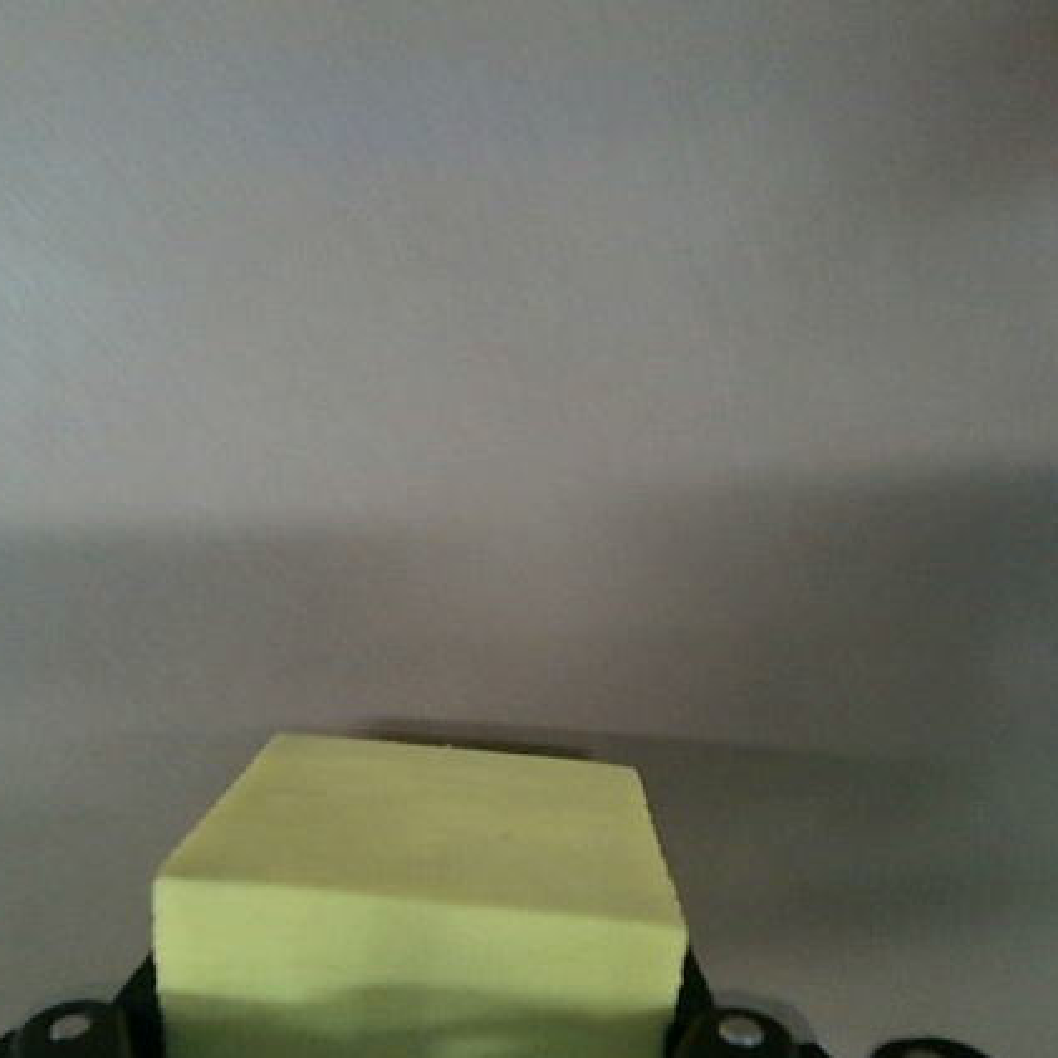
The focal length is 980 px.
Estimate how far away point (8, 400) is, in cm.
17.7
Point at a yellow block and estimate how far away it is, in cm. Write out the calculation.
Location: (418, 946)
Edges: (157, 961), (679, 961)
Size in the image = 679 - 157 = 522 px
Real size ≈ 6.2 cm
Depth = focal length × real size / size in the image = 980 × 6.2 / 522 = 11.6 cm
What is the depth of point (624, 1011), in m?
0.115
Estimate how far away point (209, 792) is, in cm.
19.2
